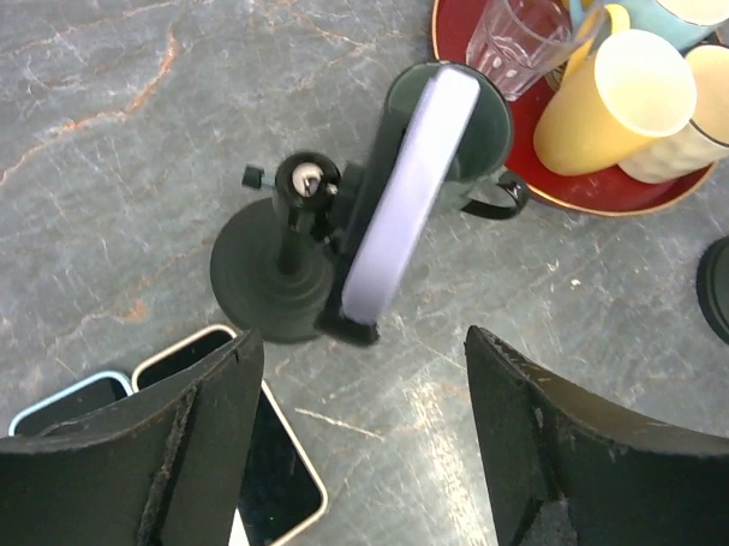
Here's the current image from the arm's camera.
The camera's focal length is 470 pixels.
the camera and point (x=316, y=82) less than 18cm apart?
no
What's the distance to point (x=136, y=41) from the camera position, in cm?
~37.2cm
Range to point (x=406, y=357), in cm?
~36.1cm
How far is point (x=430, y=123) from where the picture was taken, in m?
~0.123m
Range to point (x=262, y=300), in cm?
~33.3cm
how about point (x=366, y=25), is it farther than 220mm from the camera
yes
